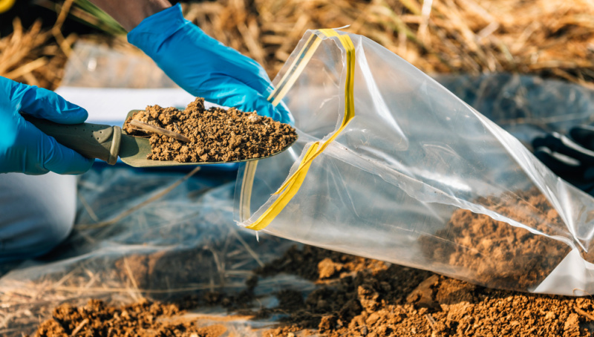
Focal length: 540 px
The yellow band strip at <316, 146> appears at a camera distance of 497 mm.
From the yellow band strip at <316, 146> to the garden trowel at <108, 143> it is 200 mm.
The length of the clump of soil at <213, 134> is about 168 mm.
